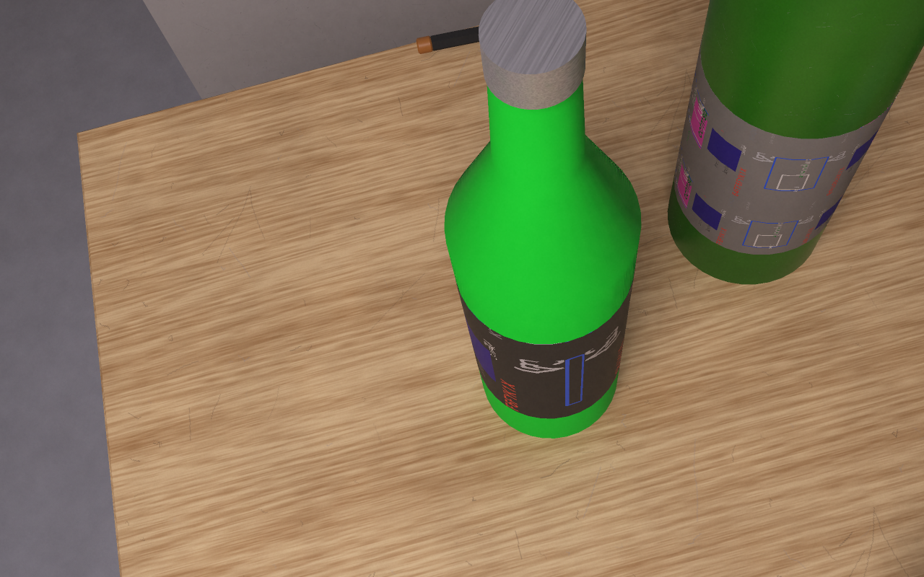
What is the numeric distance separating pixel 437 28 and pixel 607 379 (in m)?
0.738

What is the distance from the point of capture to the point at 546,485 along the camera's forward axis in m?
0.518

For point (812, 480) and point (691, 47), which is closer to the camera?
point (812, 480)

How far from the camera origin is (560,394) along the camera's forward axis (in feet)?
1.492

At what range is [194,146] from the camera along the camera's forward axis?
0.628 m

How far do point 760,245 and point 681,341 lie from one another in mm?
72

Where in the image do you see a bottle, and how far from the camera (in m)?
(542, 229), 0.332 m

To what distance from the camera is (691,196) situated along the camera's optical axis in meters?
0.507

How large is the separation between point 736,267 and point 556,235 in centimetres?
23.4

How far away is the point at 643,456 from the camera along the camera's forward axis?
1.704 feet

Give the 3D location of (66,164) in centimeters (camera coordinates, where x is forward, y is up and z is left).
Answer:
(159.6, 20.6, 65.3)

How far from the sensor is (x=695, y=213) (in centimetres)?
51.4

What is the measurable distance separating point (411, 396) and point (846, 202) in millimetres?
278

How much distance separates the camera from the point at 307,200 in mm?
604

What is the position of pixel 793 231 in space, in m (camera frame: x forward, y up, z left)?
(0.492, 0.029, -0.169)

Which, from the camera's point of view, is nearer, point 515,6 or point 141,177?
point 515,6

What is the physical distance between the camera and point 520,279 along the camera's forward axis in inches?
13.75

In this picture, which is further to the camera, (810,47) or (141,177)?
(141,177)
